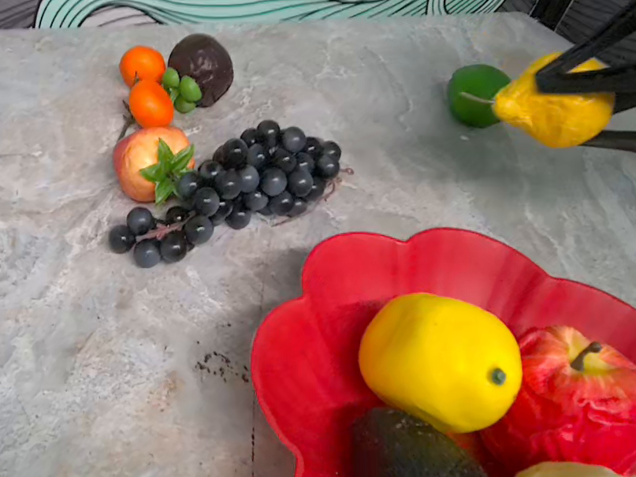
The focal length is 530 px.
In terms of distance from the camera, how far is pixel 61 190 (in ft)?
1.205

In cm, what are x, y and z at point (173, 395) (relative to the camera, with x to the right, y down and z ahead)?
(-8.2, 8.3, 29.2)

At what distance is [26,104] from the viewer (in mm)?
423

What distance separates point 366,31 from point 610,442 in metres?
0.538

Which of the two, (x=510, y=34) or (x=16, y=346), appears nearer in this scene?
(x=16, y=346)

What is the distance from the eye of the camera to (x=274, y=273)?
1.242 feet

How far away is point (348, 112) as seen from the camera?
0.555 metres

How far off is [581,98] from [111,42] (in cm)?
42.1

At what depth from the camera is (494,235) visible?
18.94 inches

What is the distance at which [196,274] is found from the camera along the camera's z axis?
0.354 meters

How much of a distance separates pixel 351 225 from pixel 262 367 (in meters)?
0.193

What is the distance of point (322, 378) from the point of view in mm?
312

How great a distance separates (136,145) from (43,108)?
146 mm

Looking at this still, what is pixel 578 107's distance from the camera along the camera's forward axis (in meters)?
0.376

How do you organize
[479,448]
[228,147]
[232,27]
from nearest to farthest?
[479,448] → [228,147] → [232,27]

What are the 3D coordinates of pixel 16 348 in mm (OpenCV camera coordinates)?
(-173, 61, 276)

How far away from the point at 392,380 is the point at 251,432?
0.078 metres

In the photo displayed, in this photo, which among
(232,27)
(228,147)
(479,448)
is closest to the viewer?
(479,448)

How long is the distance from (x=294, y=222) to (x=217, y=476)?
196 mm

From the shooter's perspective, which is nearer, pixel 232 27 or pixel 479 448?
pixel 479 448

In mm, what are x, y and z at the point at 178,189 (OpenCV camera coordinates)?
(-98, -31, 358)

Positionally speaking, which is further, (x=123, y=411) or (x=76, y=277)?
(x=76, y=277)

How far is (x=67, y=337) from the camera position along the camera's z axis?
29.2 centimetres
